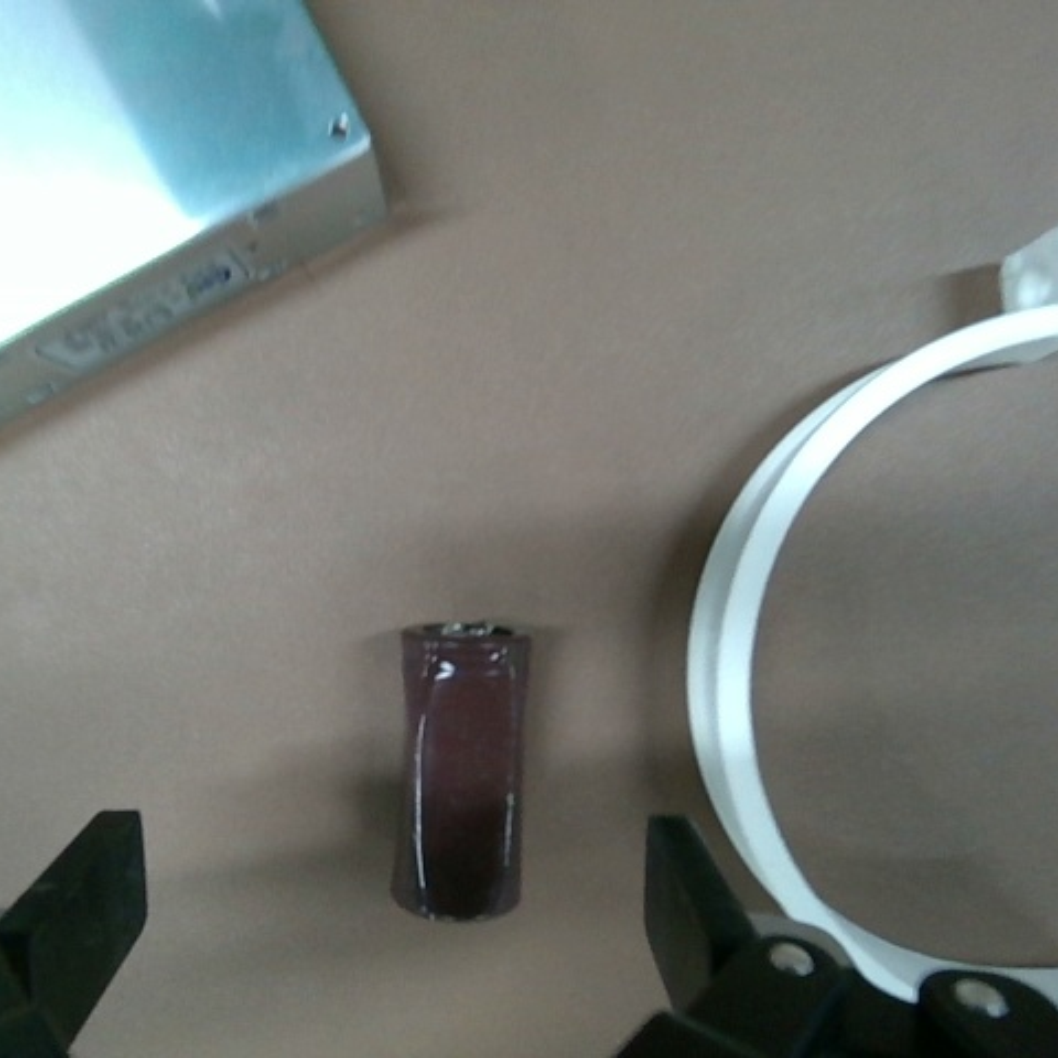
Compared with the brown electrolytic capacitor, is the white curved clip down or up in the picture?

up

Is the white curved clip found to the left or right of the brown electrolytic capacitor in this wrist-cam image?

right

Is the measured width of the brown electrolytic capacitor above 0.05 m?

nope

